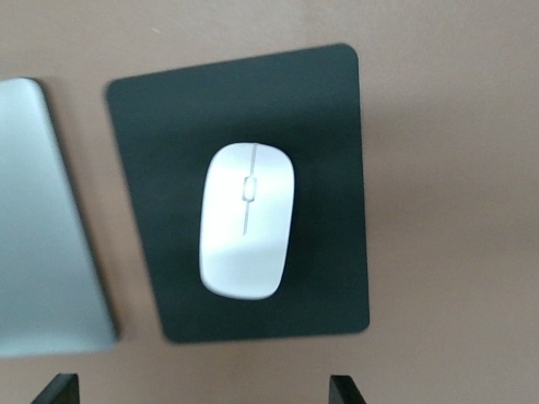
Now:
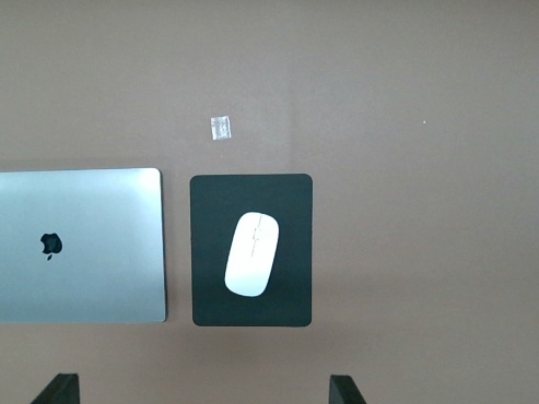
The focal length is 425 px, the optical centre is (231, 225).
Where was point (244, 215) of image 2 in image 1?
[220, 153]
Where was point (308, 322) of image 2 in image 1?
[365, 325]
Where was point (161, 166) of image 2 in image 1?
[39, 71]
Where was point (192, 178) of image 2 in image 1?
[107, 87]
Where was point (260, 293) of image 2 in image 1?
[272, 291]
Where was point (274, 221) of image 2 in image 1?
[284, 156]
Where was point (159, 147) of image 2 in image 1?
[24, 31]
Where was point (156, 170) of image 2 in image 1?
[29, 83]
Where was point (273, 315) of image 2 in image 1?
[301, 319]
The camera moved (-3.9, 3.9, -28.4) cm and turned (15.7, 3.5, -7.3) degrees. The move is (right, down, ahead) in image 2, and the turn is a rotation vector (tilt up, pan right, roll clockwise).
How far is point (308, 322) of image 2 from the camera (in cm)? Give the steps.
Match in image 1: (365, 325)
Lens distortion: small
With the camera's turn undone = (365, 325) rotated by (-15.7, -3.5, 7.3) degrees = (328, 474)
Parallax in y = 474 − 322 = 152 px
Pixels from centre = 474 − 225 = 249 px
Depth = (focal length × move down − pixels from centre × move ahead) / parallax = (425 × 3.9 − 249 × (-28.4)) / 152 = (1657.5 − (-7071.6)) / 152 = 8729.1 / 152 = 57.4 cm
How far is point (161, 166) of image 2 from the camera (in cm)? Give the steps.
Match in image 1: (39, 71)
Lens distortion: small
With the camera's turn undone = (39, 71) rotated by (-15.7, -3.5, 7.3) degrees = (34, 168)
Parallax in x = 34 − 161 = -127 px
Pixels from centre = 34 − 231 = -197 px
Depth = (focal length × move right − pixels from centre × move ahead) / parallax = (425 × (-3.9) − (-197) × (-28.4)) / (-127) = (-1657.5 − 5594.8) / (-127) = -7252.3 / (-127) = 57.1 cm
